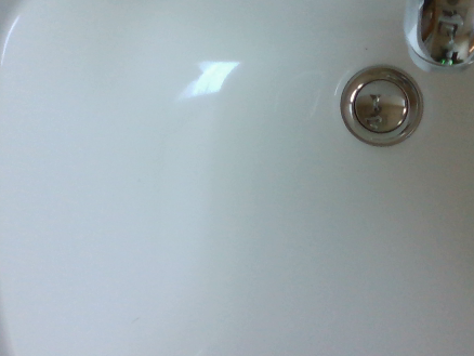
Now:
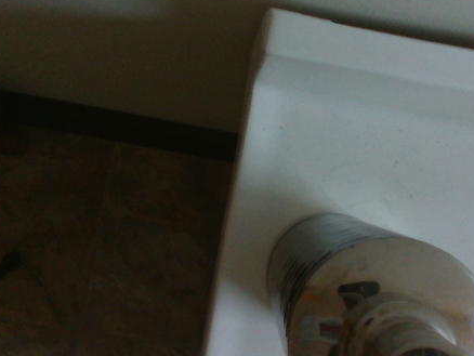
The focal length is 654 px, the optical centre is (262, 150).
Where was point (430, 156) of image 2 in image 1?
out of view
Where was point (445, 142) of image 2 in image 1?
out of view
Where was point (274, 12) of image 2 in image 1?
out of view
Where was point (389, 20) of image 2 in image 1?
out of view
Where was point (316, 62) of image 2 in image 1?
out of view
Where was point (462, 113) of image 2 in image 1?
out of view
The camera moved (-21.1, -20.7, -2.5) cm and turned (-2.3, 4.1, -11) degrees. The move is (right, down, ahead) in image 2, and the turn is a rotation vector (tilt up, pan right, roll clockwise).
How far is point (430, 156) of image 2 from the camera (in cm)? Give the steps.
Match in image 1: out of view, so can't triangulate
Estimated depth ≈ 32.1 cm
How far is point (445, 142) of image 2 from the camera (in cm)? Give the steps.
Match in image 1: out of view, so can't triangulate
Estimated depth ≈ 32.2 cm
